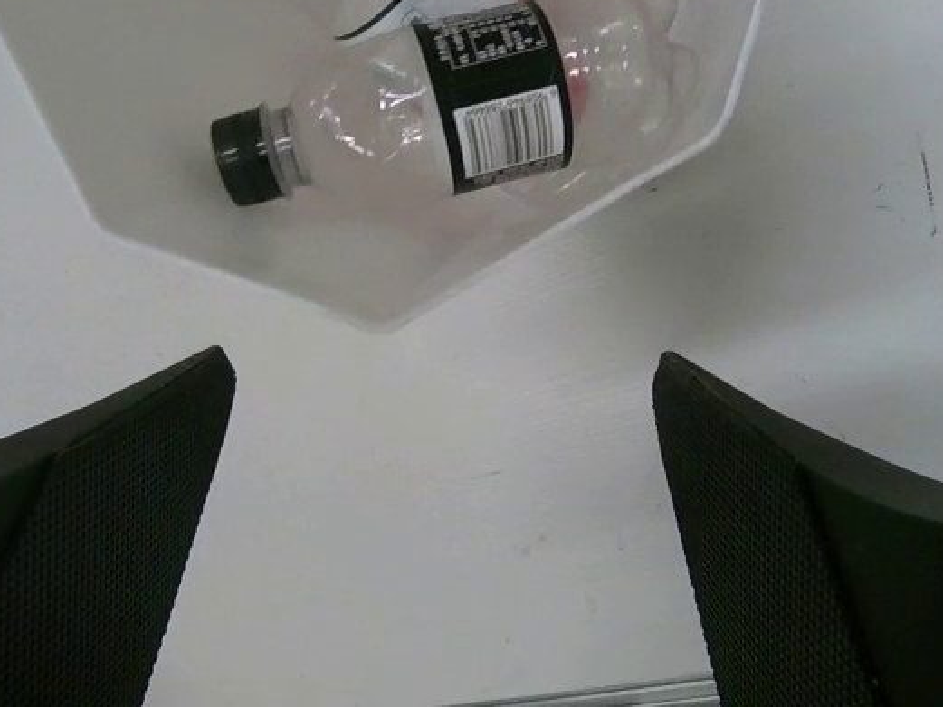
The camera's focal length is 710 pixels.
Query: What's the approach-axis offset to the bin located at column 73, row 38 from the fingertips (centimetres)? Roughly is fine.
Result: 11 centimetres.
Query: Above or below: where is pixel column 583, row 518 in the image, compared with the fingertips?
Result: Below.
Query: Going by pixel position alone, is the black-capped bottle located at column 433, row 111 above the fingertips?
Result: Yes.
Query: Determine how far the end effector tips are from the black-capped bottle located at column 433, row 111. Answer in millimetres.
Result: 91 millimetres.
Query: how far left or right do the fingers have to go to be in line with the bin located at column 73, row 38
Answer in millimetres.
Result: 114 millimetres to the left.
